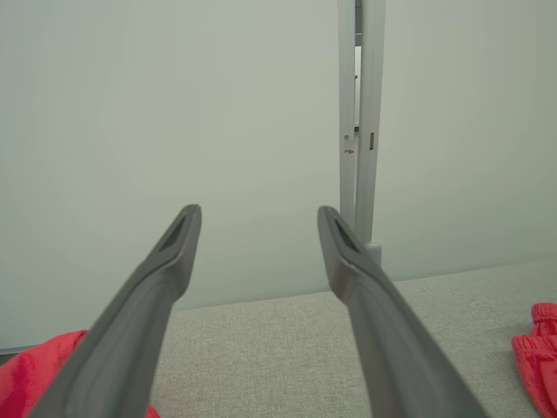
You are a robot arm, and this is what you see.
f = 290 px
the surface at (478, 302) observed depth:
358 millimeters.
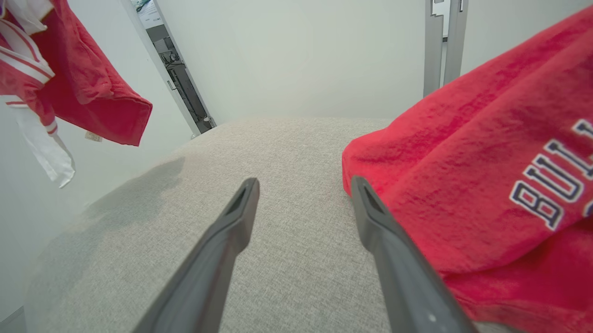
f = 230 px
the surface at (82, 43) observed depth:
272 millimeters.
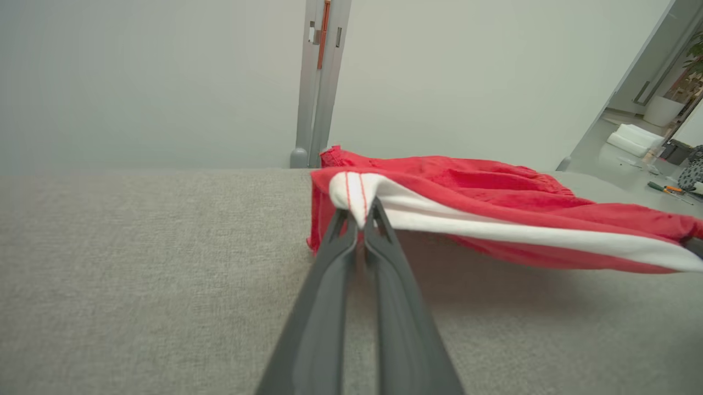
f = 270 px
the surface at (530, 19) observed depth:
609 millimeters.
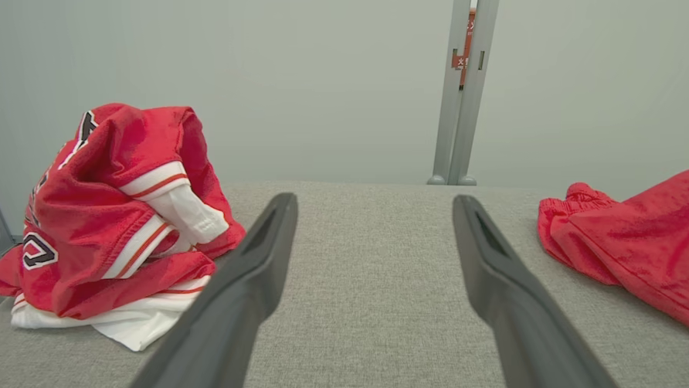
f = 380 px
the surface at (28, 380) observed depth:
245 millimeters.
